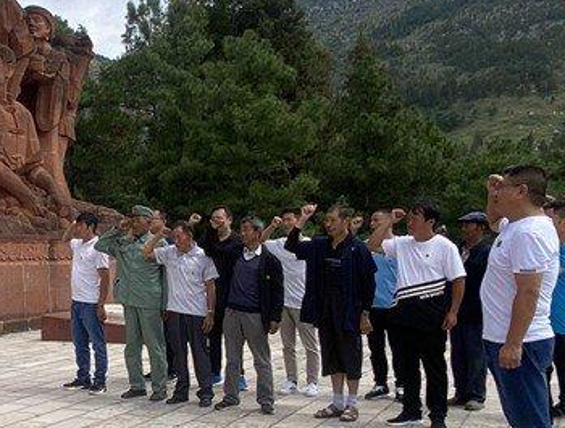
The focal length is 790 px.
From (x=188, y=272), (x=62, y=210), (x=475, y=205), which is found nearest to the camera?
(x=188, y=272)

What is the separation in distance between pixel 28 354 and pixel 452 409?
19.6 feet

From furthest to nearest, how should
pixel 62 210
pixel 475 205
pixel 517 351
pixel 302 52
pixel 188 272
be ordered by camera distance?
pixel 302 52
pixel 475 205
pixel 62 210
pixel 188 272
pixel 517 351

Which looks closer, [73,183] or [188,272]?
[188,272]

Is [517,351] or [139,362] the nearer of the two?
[517,351]

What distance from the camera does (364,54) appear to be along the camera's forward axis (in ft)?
90.9

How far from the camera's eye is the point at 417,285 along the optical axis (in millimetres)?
5912

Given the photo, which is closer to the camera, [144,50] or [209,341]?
[209,341]

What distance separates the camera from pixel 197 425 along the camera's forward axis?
5956 millimetres

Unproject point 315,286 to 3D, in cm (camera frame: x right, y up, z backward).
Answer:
(26, -59, -654)

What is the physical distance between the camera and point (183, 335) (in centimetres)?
687

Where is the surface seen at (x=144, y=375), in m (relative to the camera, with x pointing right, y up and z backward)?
(-1.39, -1.61, -7.89)

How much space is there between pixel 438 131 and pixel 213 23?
1128 cm

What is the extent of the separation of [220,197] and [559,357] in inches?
697

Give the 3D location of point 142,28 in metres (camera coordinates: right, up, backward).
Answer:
(-5.49, 7.27, -30.76)

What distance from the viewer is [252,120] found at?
21.7 m

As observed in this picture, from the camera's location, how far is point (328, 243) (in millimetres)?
6400

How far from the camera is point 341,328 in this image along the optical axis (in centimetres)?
617

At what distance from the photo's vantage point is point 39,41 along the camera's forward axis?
59.1 ft

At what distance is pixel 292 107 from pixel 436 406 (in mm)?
23294

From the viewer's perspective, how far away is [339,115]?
26173mm

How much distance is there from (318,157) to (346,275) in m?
19.5

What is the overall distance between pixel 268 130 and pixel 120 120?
8097 millimetres
